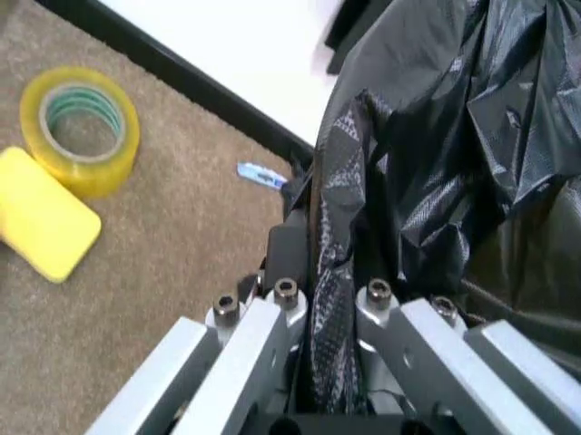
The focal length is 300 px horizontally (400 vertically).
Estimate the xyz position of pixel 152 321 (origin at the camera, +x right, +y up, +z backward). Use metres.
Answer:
(-0.177, -0.098, -0.380)

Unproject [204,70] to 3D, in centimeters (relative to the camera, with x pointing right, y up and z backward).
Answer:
(-12.6, 17.0, -43.9)

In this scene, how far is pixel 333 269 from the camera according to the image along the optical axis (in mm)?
94

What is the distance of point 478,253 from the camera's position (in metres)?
0.151

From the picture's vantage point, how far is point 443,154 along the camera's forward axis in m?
0.139

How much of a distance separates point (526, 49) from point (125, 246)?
1.379 ft

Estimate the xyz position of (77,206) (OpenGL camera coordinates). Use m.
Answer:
(-0.251, 0.013, -0.345)

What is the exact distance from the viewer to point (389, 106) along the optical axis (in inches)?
4.58

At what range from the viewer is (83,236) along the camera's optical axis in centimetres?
34.2

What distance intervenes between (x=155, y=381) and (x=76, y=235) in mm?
348

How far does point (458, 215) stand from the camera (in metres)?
0.146

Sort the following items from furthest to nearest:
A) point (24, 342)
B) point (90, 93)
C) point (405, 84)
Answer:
point (90, 93), point (24, 342), point (405, 84)

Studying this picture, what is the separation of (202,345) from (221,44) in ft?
1.304

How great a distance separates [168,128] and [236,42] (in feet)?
0.504

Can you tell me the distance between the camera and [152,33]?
410mm

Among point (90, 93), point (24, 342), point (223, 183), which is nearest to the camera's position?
point (24, 342)

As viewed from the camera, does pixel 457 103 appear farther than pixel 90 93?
No

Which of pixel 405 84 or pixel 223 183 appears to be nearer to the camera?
pixel 405 84

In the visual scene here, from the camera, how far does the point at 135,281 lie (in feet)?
1.252

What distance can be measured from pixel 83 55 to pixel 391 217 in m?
0.472

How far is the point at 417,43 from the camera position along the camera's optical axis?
0.400 ft

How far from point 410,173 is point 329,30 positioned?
291 mm

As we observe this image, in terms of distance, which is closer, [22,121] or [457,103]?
[457,103]
